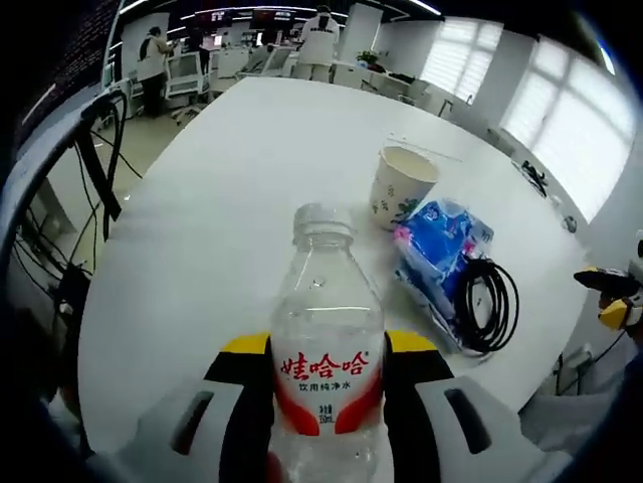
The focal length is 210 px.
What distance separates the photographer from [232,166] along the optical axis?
0.266 m

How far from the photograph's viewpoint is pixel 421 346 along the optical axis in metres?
0.081

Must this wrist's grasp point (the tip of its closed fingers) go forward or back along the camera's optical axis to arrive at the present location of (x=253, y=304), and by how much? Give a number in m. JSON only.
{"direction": "forward", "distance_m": 0.038}

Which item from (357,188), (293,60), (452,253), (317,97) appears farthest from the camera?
(293,60)

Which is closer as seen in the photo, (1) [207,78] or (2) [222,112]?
(2) [222,112]

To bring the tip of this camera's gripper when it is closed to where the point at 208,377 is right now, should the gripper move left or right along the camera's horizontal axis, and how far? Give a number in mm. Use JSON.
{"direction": "left", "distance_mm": 44}

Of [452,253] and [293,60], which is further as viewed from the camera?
[293,60]

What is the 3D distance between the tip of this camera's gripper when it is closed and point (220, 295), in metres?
0.095

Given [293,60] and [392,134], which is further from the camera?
[293,60]

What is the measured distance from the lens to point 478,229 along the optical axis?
0.271m

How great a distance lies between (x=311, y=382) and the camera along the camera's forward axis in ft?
0.228

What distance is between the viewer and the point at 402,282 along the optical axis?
0.599 ft

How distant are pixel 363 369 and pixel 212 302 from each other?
13.7cm

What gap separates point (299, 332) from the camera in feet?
0.243

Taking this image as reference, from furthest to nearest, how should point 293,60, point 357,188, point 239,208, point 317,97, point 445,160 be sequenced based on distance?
point 293,60, point 317,97, point 445,160, point 357,188, point 239,208

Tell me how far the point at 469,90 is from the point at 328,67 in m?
2.311

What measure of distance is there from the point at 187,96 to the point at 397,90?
10.178 ft

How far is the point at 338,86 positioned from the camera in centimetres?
80.0

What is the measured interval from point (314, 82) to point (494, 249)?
0.959 metres

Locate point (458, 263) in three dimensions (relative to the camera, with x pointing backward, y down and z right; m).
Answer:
(-0.197, 0.024, 0.139)

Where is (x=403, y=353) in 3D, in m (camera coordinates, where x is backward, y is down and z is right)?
(-0.077, 0.048, 0.032)

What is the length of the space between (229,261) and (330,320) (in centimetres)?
14.0

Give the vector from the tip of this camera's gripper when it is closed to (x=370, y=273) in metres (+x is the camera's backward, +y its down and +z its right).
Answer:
(-0.082, -0.018, 0.044)

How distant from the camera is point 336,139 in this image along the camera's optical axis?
0.380 metres

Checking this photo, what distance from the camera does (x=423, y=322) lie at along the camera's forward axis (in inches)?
7.19

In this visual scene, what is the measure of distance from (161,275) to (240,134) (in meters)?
0.286

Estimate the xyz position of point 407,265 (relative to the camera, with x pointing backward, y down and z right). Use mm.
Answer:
(-187, 23, 73)
